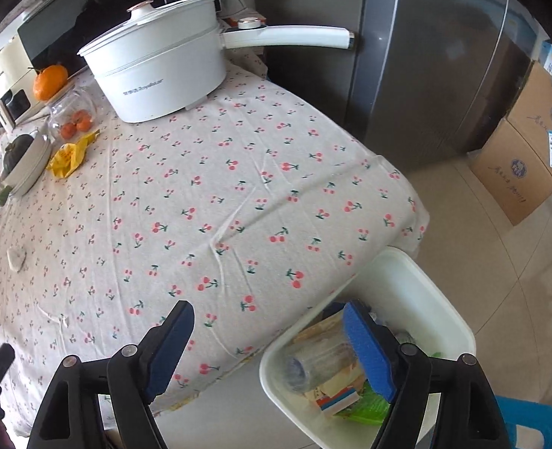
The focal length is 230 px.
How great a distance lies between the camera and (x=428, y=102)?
14.64 inches

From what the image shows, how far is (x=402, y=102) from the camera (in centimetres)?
35.3

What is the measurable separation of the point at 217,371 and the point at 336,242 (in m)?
0.155

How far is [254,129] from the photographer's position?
0.937 feet

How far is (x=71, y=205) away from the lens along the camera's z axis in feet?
0.822

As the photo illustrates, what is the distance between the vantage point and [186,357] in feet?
0.522

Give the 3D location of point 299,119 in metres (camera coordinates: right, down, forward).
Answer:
(0.032, -0.142, 0.291)

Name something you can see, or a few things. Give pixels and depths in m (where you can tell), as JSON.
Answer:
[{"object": "white bin", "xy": [433, 301], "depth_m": 0.230}, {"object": "green wrapper", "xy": [366, 407], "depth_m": 0.246}, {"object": "clear bottle", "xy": [317, 361]}]

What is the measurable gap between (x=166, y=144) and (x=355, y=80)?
1.140 feet

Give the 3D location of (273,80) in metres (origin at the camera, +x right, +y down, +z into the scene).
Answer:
(-0.006, -0.489, 0.678)

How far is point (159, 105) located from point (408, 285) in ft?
1.422

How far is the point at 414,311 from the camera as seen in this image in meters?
0.272

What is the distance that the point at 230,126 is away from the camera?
0.961 ft

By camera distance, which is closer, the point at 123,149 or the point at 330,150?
the point at 330,150

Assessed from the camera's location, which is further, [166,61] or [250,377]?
[250,377]

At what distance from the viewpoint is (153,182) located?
9.98 inches

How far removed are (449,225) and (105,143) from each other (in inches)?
34.70
